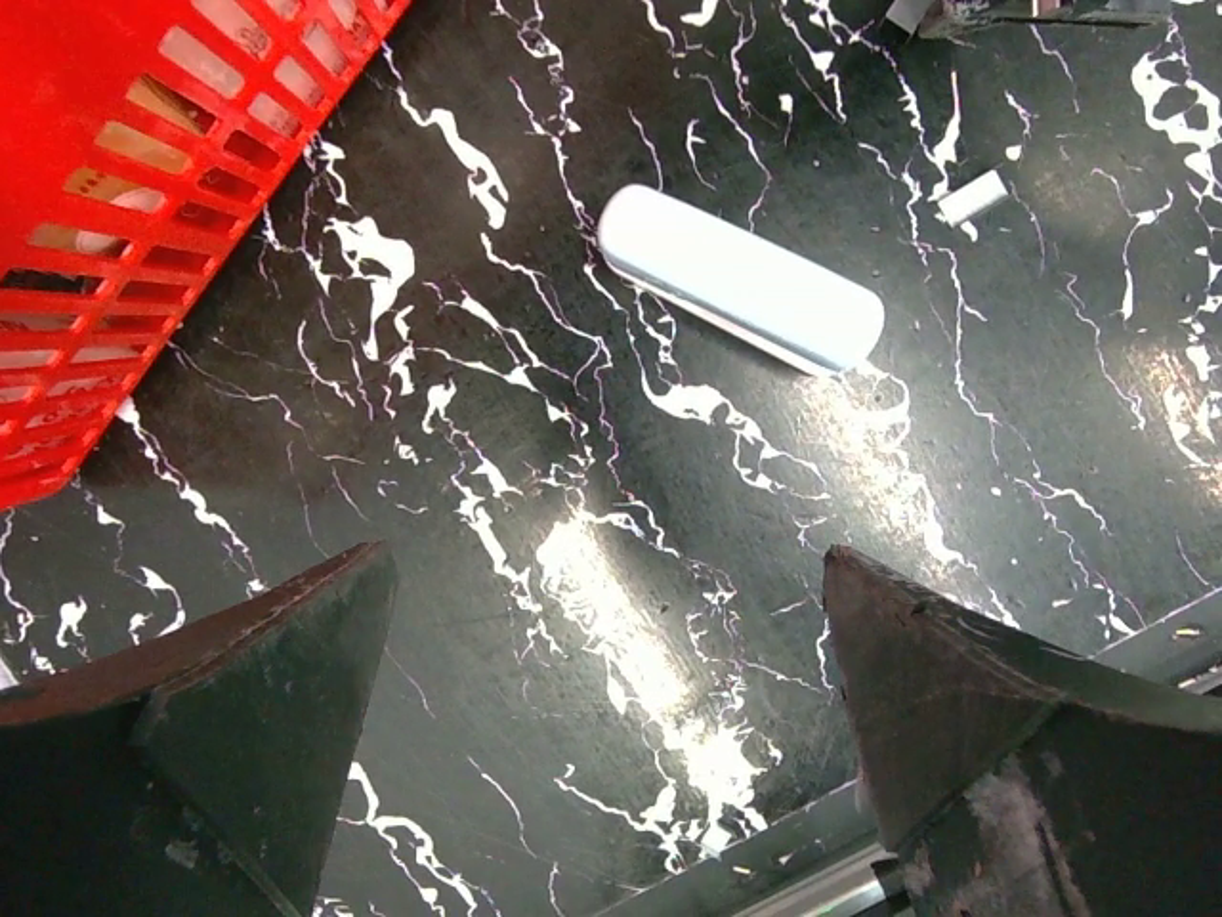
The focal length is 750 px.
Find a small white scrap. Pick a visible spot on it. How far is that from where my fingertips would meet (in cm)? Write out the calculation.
Where the fingertips would meet: pixel (604, 562), depth ≈ 14.9 cm
Small white scrap: pixel (982, 191), depth ≈ 29.0 cm
Forward = object depth − fingertip depth = 29.0 − 14.9 = 14.1 cm
Right of the fingertips ≈ 14.7 cm
Down from the fingertips ≈ -12.7 cm
Straight-line distance = √(forward² + right² + down²) = √(14.1² + 14.7² + (-12.7)²) = 24.0 cm
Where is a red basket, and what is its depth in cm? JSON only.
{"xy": [159, 119], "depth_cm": 20.7}
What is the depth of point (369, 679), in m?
0.14
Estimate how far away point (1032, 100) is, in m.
0.29
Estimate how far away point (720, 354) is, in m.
0.30
